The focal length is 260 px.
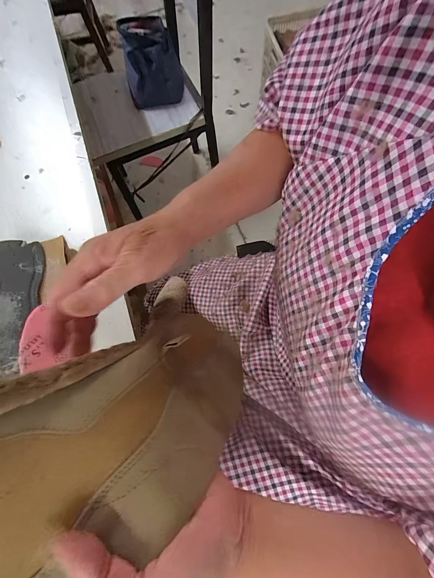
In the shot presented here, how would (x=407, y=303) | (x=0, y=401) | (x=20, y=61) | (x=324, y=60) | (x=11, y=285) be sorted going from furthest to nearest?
(x=20, y=61) → (x=11, y=285) → (x=324, y=60) → (x=407, y=303) → (x=0, y=401)

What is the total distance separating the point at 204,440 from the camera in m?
0.194

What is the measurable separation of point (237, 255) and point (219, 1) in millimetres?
2143

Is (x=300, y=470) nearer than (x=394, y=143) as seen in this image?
No

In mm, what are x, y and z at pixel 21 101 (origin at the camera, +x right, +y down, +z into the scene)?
(-355, -342, 477)

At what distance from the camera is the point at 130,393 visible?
17.5 cm

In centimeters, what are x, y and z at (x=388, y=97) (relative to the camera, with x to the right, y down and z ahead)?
(11.6, -12.9, 17.7)

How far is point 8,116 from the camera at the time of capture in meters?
0.467

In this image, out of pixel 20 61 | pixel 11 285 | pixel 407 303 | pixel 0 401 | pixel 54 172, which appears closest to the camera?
pixel 0 401

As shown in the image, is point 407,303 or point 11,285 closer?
point 407,303

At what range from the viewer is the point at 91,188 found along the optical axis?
40.3 cm

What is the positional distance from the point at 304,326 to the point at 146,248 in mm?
158

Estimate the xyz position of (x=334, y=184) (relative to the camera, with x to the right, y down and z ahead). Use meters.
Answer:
(0.101, -0.090, 0.225)

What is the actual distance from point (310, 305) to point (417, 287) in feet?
0.258

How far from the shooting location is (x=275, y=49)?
1.088 m

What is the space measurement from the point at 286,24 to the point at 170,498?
1727 millimetres

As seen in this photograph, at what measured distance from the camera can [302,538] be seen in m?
0.185

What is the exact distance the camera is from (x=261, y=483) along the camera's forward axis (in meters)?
0.309

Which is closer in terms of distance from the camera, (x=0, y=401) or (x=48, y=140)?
(x=0, y=401)

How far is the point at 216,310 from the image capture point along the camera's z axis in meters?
0.503

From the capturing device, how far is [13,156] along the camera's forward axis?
43.4 cm

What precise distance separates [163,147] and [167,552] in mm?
986

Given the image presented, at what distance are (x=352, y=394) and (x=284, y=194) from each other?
0.200m
